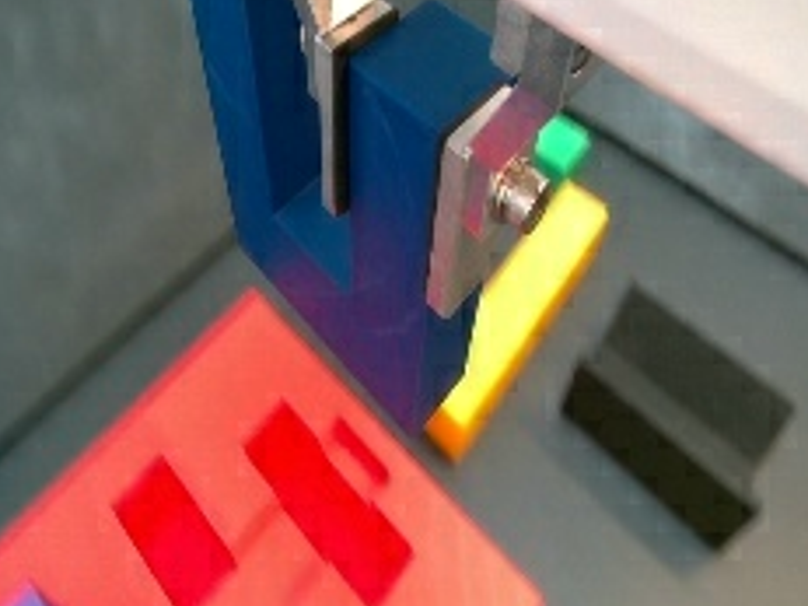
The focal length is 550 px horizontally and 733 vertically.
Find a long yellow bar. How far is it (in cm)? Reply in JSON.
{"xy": [522, 299], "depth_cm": 39.3}
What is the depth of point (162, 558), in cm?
33.4
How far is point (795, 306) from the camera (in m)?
0.439
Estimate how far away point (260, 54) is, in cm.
17.3
